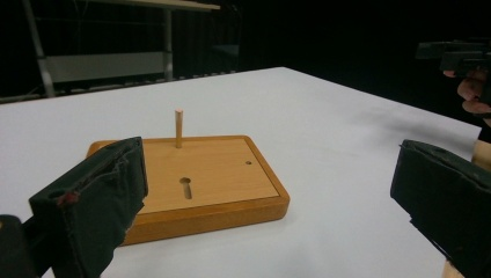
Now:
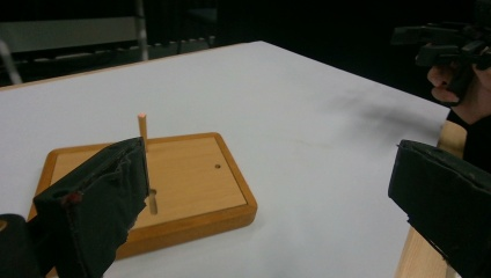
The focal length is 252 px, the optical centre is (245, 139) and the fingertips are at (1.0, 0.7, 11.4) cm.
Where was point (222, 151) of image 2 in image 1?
[253, 150]
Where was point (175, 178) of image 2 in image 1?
[208, 170]
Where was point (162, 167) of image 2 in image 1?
[195, 160]
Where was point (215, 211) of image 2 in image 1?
[248, 200]
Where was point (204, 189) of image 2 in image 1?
[236, 181]
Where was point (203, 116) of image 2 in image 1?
[231, 124]
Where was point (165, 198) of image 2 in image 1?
[198, 186]
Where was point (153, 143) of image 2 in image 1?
[186, 140]
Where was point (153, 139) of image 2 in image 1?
[186, 137]
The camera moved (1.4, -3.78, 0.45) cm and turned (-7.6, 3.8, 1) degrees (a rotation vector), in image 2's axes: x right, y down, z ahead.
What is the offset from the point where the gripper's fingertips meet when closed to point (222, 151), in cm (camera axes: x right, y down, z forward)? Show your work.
Match in image 1: (253, 150)
Lens distortion: small
With the camera's turn undone = (253, 150) rotated by (7.6, -3.8, -1) degrees = (236, 117)
Disparity in y = 117 - 151 = -34 px
Pixels from centre = 117 - 139 = -22 px
Depth = (focal length * move down - pixels from centre * move ahead) / disparity = (252 * (-3.78) - (-22) * 0.45) / (-34) = (-952.56 - (-9.9)) / (-34) = -942.66 / (-34) = 27.7 cm
Right of the camera = (x - centre x) * depth / focal length = (222 - 245) * 27.7 / 252 = -2.5 cm
Down from the camera = (y - centre y) * depth / focal length = (151 - 139) * 27.7 / 252 = 1.3 cm
From the fingertips = (right, down, depth) - fingertips = (-2.5, 1.3, 27.7) - (1.0, 0.7, 11.4) = (-3.5, 0.6, 16.3) cm
Between the fingers? no
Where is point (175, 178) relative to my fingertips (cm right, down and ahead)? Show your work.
Match in image 1: (208, 170)
Lens distortion: small
With the camera's turn undone = (208, 170) rotated by (7.6, -3.8, -1) degrees = (191, 137)
Disparity in y = 137 - 178 = -41 px
Pixels from centre = 137 - 139 = -2 px
Depth = (focal length * move down - pixels from centre * move ahead) / disparity = (252 * (-3.78) - (-2) * 0.45) / (-41) = (-952.56 - (-0.9)) / (-41) = -951.66 / (-41) = 23.2 cm
Right of the camera = (x - centre x) * depth / focal length = (175 - 245) * 23.2 / 252 = -6.4 cm
Down from the camera = (y - centre y) * depth / focal length = (178 - 139) * 23.2 / 252 = 3.6 cm
From the fingertips = (right, down, depth) - fingertips = (-6.4, 3.6, 23.2) - (1.0, 0.7, 11.4) = (-7.4, 2.9, 11.8) cm
Between the fingers? no
